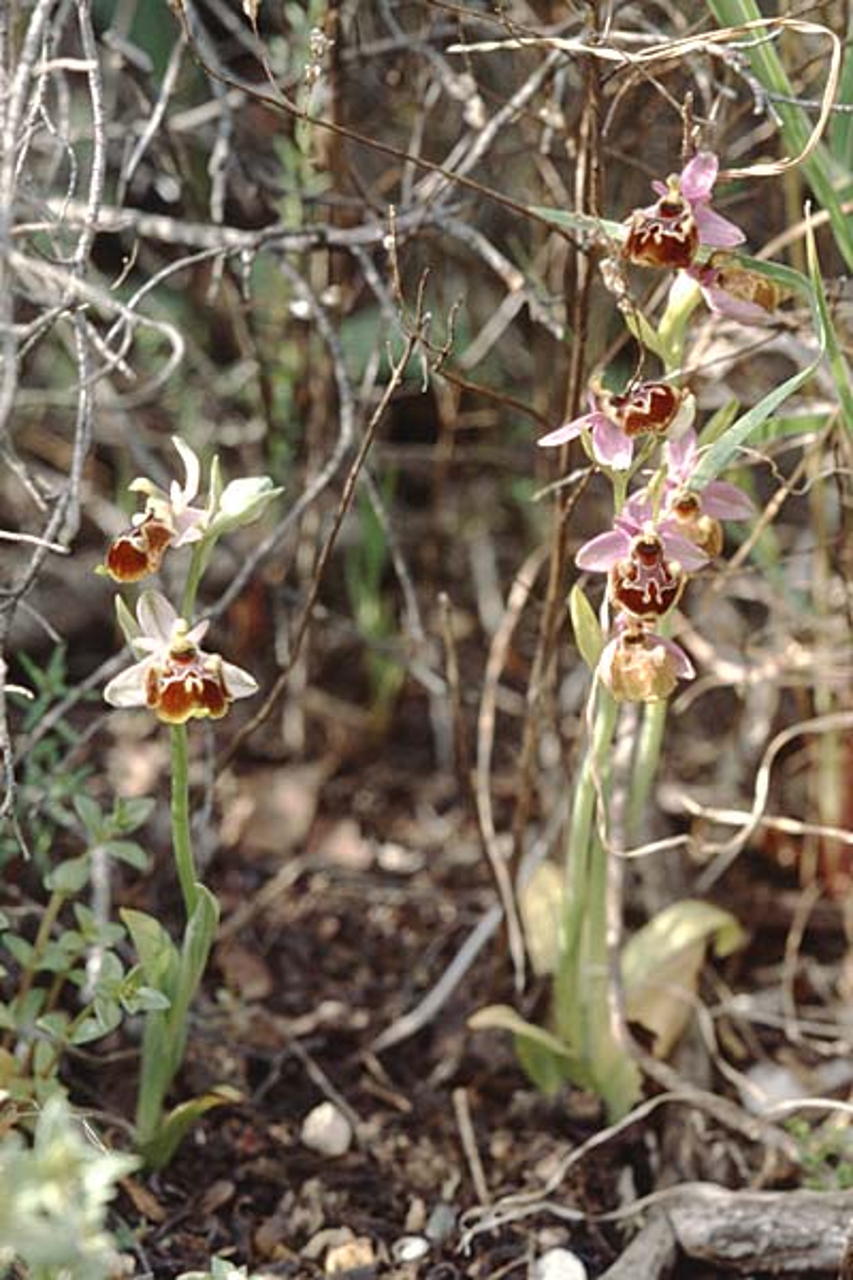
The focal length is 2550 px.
**Question:** Give me the longest visible dimension of the orchid plant near (x=638, y=596). In m, please. Answer in JSON.
**Answer:** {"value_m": 0.194}

**Question:** How far is the shorter orchid plant near (x=178, y=700) from me, looking through this camera? In m, please. Answer in JSON.
**Answer:** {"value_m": 0.517}

**Question:** What is the maximum extent of the shorter orchid plant near (x=178, y=700)? In m, please. Answer in JSON.
**Answer:** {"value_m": 0.149}

**Question:** camera to the green flower stem near (x=184, y=752) distance pls
In m, please. Answer in JSON.
**Answer:** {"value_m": 0.550}

